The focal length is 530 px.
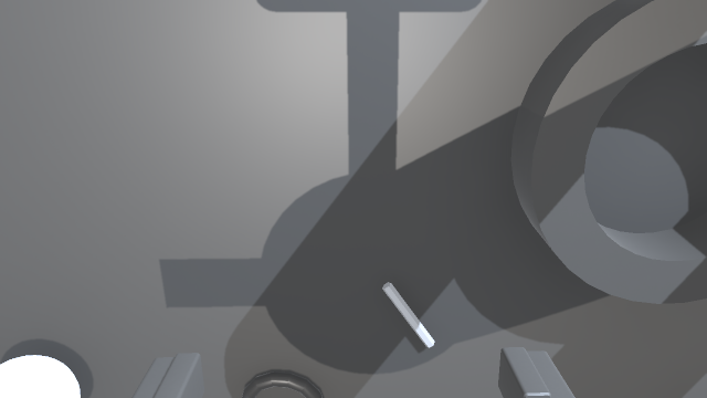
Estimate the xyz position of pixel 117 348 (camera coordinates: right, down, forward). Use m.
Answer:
(-0.103, 0.065, 0.231)

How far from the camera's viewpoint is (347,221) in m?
0.211

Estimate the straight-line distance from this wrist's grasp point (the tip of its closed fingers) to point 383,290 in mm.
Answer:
59

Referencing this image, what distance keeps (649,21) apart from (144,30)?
165 millimetres

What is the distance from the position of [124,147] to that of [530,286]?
0.171m

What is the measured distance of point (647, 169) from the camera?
0.668 feet

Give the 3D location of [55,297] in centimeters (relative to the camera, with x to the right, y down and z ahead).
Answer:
(-12.5, 4.1, 22.2)

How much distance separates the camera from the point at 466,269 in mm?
218

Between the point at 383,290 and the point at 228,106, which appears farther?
the point at 383,290

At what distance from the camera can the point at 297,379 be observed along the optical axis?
0.763 ft

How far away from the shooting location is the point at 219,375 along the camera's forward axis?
23.7 centimetres

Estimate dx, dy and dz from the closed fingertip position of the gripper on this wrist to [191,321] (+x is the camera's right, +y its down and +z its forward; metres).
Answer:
(-0.069, 0.000, 0.064)

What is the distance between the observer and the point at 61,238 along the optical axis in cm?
21.3

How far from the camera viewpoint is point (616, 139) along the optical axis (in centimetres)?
19.9

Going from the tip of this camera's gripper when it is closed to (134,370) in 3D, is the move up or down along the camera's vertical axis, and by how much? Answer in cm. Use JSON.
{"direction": "down", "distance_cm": 2.4}

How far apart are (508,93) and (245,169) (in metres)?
0.102

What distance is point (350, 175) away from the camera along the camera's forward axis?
0.668 ft

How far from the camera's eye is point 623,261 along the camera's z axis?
0.190m

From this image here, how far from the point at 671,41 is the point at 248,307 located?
18.2 centimetres

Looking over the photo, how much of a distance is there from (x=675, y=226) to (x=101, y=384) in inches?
10.01

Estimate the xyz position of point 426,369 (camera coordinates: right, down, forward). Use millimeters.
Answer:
(33, 76, 236)

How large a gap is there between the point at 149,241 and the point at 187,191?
28 millimetres

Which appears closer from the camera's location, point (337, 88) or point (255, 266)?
point (337, 88)
